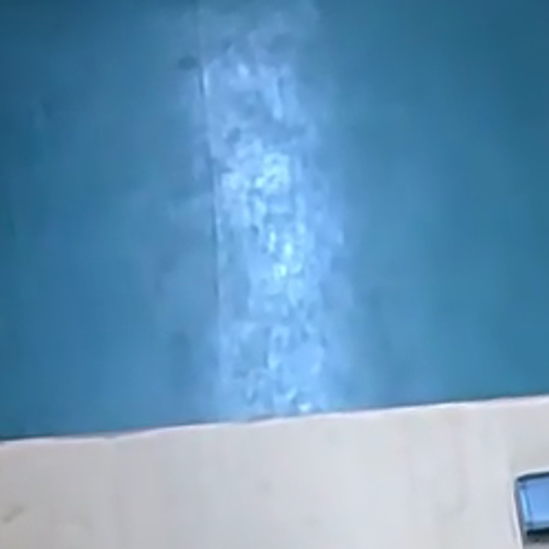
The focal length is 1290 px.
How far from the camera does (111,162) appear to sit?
363mm

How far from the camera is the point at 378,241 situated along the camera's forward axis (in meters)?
0.34

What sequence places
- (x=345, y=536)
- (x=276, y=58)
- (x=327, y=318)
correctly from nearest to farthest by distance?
1. (x=345, y=536)
2. (x=327, y=318)
3. (x=276, y=58)

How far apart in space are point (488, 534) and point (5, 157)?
0.17 metres

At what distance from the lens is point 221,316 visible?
340 mm

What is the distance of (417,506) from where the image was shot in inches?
12.16

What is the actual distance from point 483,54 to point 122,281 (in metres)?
0.12

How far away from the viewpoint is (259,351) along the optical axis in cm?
33.5

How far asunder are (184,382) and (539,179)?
11.1cm

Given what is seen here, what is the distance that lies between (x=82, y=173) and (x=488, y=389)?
0.13 m

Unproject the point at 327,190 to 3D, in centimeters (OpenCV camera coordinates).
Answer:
(1.4, -2.3, 35.3)

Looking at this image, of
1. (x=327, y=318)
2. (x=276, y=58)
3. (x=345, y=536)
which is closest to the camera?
(x=345, y=536)

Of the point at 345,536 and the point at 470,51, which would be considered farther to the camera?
the point at 470,51

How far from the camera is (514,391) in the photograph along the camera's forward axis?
322 mm

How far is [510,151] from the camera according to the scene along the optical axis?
354 millimetres

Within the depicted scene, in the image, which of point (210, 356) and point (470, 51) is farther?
point (470, 51)

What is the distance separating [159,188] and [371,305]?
0.07m

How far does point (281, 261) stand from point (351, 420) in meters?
0.05

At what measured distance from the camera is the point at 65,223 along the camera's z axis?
35.7 cm

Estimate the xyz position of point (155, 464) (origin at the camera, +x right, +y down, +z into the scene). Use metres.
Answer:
(-0.030, 0.047, 0.319)

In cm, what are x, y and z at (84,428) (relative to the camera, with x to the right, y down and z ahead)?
(-4.8, 3.9, 32.4)

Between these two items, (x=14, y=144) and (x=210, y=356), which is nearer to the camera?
(x=210, y=356)

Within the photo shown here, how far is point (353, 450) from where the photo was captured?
1.036 feet
